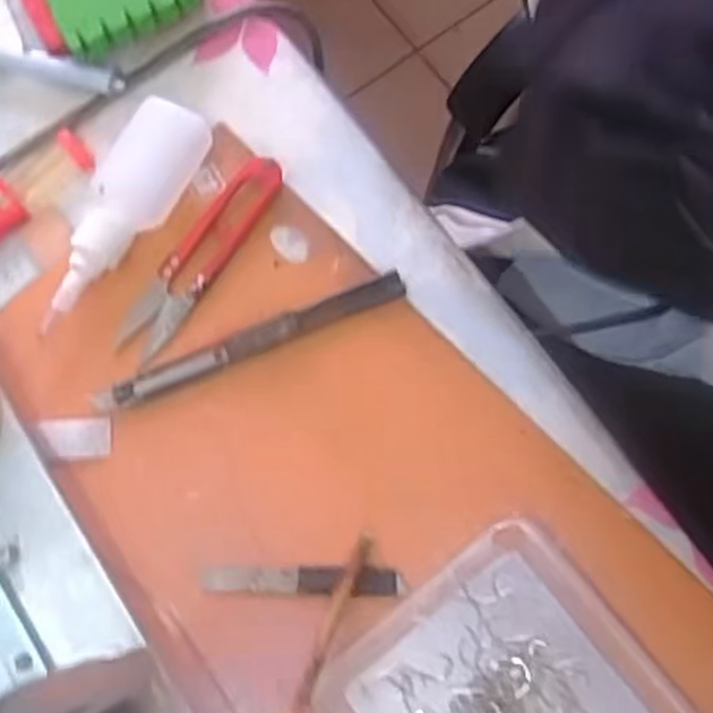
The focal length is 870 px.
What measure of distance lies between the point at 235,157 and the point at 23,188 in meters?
0.10

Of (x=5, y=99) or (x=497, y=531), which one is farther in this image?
(x=5, y=99)

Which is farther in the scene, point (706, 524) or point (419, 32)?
point (419, 32)

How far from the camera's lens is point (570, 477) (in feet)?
1.16

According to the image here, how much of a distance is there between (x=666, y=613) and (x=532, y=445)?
0.08 meters

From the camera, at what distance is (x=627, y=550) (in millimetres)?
346

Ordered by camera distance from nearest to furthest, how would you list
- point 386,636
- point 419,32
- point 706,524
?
1. point 386,636
2. point 706,524
3. point 419,32

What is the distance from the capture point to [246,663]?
0.34 metres

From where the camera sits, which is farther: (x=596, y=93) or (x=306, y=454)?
(x=306, y=454)

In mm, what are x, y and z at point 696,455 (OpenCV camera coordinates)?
(179, 52, 468)

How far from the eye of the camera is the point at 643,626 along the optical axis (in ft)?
1.12

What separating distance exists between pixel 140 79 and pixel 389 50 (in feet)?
2.84

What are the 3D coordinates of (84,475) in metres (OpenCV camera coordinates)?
(-0.111, 0.048, 0.358)

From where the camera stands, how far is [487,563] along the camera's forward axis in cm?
34.5

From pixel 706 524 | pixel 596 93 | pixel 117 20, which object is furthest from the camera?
pixel 706 524

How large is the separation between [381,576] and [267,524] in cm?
4.9

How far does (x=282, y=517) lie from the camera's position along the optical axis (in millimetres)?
353

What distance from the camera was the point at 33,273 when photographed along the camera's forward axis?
38.4 centimetres

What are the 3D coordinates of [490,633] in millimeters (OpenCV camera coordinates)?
(51, 104, 340)

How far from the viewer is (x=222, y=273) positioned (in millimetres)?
376

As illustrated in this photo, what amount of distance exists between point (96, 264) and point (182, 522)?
113 mm

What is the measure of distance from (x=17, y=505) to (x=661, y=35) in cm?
28.1

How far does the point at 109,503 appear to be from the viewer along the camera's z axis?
1.172 feet
